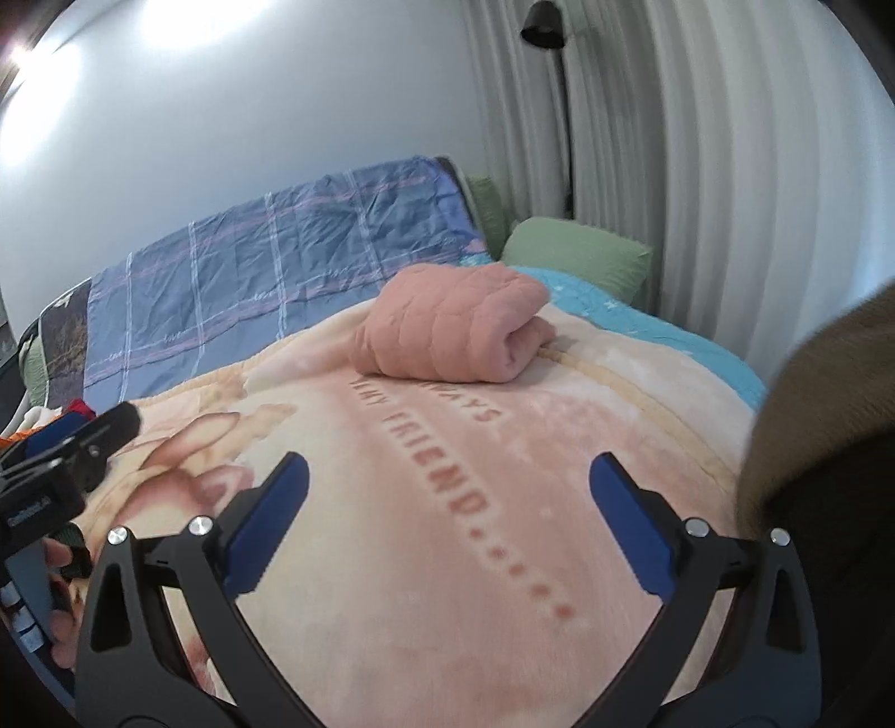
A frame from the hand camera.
[INFO] measured depth of the cream blanket at (448, 577): 20.8 cm.
[INFO] length (the pink quilted fleece garment at (439, 322)): 28.6 cm.
